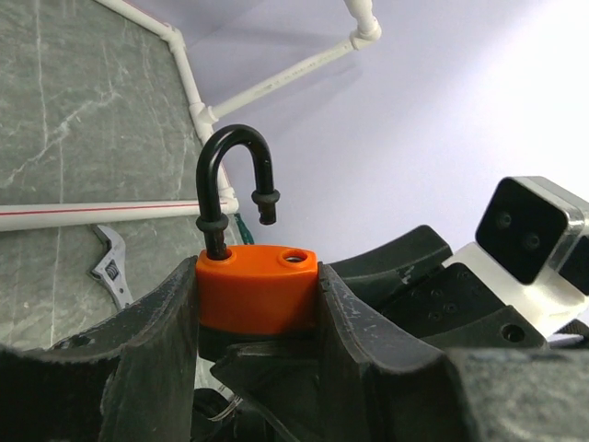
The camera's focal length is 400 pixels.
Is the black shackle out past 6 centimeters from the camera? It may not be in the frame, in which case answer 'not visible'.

Yes

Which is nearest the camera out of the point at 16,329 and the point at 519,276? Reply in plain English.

Looking at the point at 16,329 and the point at 519,276, what sits nearer the lens is the point at 519,276.

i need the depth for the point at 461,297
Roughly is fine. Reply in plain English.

The depth of the point at 461,297 is 19 centimeters.

